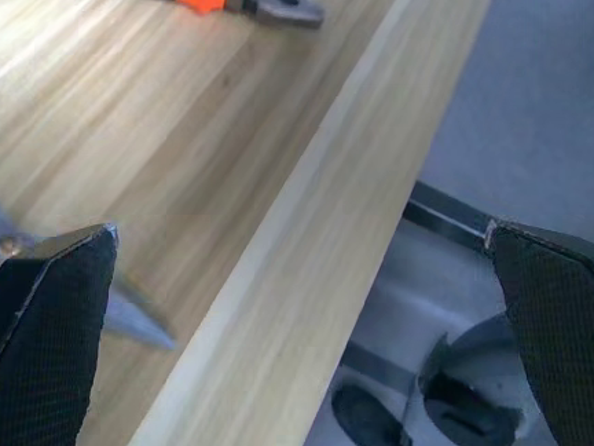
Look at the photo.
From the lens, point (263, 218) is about 23.4 cm away.
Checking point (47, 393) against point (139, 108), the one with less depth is point (47, 393).
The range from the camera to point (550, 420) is 8.7 cm.
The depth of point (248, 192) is 23.8 cm.
